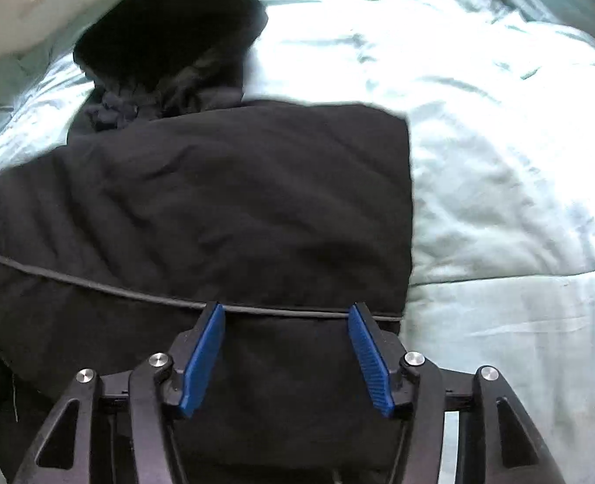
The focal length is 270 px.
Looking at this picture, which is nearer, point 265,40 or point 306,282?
point 306,282

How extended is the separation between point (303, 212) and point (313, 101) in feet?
0.565

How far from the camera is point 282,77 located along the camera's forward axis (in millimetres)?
285

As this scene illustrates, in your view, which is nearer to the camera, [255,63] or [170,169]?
[170,169]

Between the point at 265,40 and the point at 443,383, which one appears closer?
the point at 443,383

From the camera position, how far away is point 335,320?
163 mm

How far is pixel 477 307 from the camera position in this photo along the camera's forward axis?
19.9cm

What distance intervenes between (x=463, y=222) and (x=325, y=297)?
6.39 inches

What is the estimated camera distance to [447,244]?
8.65 inches

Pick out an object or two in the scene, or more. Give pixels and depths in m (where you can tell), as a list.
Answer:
- pale green bed cover [508,122]
- black padded jacket [224,192]: 0.175 m

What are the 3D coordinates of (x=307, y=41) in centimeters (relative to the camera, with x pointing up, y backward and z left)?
(28.4, -30.5, -1.7)

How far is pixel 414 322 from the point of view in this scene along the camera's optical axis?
202mm

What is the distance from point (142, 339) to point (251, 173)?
5.28 inches

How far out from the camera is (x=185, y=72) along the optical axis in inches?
9.49

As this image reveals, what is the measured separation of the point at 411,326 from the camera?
0.201 metres

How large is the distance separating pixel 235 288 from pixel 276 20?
0.416 meters

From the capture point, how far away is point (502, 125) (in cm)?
24.8

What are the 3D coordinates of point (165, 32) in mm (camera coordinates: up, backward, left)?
(262, -230, 162)
